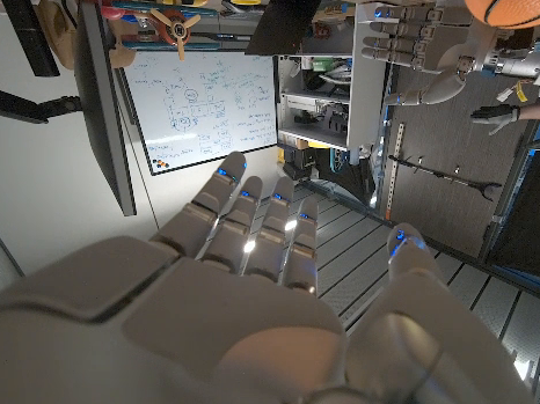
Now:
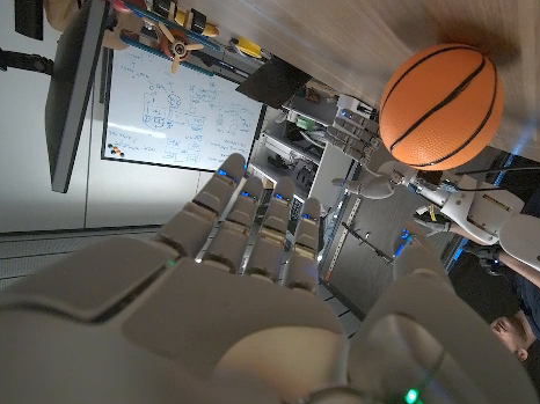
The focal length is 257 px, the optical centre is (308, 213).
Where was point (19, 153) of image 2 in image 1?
[91, 194]
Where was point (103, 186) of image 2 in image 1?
[163, 199]
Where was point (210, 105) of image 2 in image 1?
[224, 86]
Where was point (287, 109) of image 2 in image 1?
[299, 56]
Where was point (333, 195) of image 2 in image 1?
[372, 131]
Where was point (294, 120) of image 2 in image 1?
[310, 66]
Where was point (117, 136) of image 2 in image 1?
[157, 149]
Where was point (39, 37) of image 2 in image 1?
[57, 73]
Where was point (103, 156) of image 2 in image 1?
[153, 173]
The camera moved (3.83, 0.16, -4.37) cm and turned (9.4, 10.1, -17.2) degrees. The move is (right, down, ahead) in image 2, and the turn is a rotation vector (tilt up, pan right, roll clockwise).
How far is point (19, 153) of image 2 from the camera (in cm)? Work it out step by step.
In image 1: (91, 194)
Lens distortion: small
With the camera's turn undone = (91, 194) rotated by (-9.4, -10.1, 17.2) degrees = (18, 155)
Parallax in y = 155 − 153 = 2 px, too small to triangulate
Estimated depth ≈ 171.5 cm
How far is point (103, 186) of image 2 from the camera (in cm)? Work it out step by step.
In image 1: (163, 199)
Lens distortion: small
With the camera's turn undone = (163, 199) rotated by (-9.4, -10.1, 17.2) degrees = (104, 187)
Parallax in x = 104 − 103 = 1 px, too small to triangulate
Estimated depth ≈ 211.2 cm
